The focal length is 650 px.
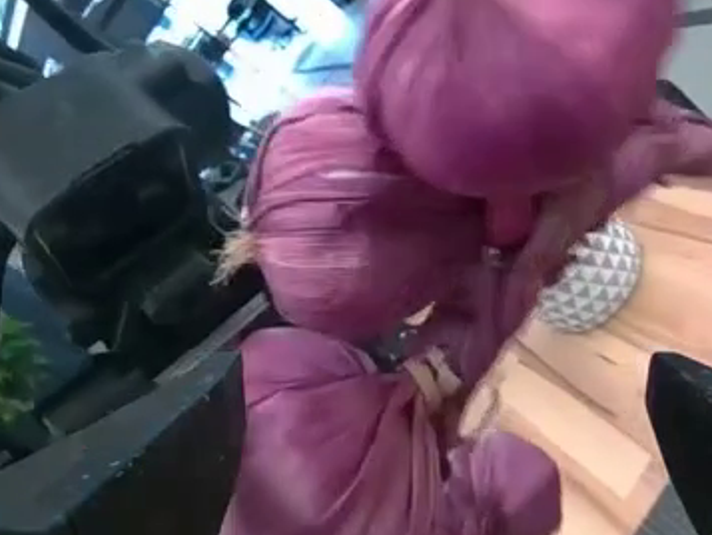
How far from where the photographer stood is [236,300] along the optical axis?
0.192m

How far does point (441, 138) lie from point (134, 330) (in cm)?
10.6

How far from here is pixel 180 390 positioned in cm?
8.9

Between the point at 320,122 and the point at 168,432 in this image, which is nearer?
the point at 168,432

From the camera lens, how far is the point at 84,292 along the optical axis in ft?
0.592

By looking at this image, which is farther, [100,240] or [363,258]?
[100,240]

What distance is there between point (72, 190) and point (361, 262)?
0.234ft

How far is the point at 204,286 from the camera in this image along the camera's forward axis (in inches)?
7.41

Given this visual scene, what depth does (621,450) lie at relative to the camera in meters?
0.523

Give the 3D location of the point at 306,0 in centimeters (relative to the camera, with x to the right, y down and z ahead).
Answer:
(-35.7, -194.9, 474.9)

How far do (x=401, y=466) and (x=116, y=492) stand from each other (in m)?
0.098

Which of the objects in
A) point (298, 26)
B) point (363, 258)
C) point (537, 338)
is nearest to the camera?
point (363, 258)

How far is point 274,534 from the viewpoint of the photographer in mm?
146

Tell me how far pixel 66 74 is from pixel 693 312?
20.54 inches

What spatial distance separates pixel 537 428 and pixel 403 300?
504mm

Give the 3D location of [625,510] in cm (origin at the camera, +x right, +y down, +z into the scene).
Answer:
(21.1, 19.0, 49.2)

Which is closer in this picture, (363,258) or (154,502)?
(154,502)

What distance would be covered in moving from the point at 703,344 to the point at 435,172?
0.466m

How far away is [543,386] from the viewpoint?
2.082ft

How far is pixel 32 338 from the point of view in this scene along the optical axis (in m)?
1.262

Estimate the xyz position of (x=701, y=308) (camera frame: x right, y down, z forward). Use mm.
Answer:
(295, 35, 531)

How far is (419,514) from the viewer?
15.4 centimetres

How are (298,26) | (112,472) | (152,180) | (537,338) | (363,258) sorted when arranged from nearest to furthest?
(112,472), (363,258), (152,180), (537,338), (298,26)
